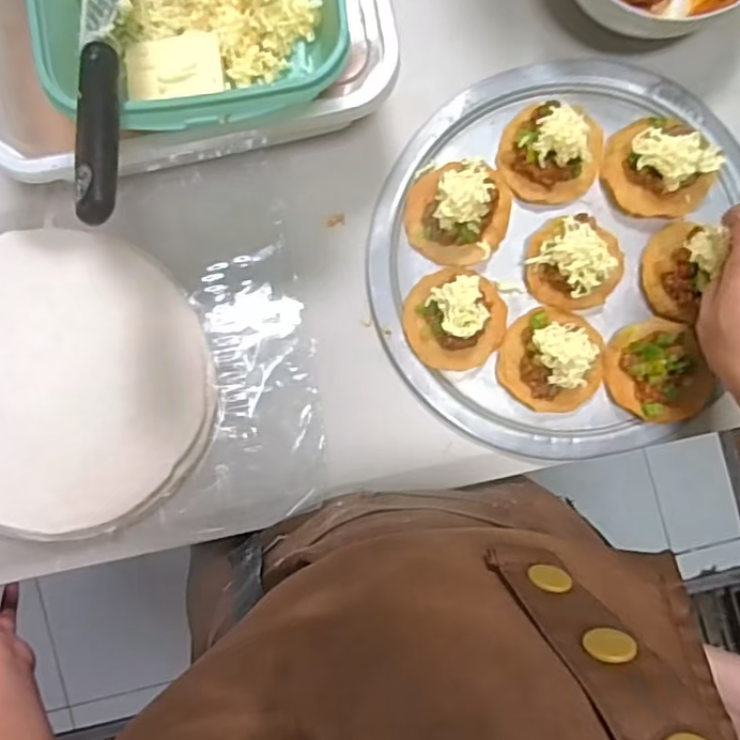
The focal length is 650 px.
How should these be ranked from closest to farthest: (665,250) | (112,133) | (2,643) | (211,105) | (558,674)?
(558,674)
(112,133)
(211,105)
(2,643)
(665,250)

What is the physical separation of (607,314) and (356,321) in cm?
20.3

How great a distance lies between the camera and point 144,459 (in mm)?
495

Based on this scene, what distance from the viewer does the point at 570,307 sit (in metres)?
0.541

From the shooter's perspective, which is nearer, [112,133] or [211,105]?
[112,133]

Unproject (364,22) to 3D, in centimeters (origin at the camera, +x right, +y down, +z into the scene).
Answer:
(-0.7, -24.4, 47.6)

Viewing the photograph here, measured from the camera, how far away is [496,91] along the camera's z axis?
55.8cm

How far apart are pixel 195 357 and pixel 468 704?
0.378 metres

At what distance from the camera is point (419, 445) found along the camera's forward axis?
0.531 m

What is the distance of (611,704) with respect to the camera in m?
0.192

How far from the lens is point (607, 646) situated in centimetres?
21.2

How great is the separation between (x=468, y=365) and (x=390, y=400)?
0.224 feet

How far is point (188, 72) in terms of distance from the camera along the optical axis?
0.432 metres

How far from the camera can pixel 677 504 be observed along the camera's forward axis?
52.56 inches

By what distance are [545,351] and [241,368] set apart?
0.238 m

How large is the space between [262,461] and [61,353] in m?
0.183

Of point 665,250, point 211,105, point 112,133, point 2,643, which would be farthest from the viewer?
point 665,250

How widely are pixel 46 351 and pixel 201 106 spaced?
0.236 meters

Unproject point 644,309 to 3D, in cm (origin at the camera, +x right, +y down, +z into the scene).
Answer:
(21.8, -4.7, 55.6)

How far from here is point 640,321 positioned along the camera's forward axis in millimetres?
545

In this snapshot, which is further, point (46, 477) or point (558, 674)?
point (46, 477)

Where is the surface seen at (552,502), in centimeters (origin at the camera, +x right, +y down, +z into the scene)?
(14.1, 10.7, 52.7)

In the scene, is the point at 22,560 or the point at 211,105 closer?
the point at 211,105
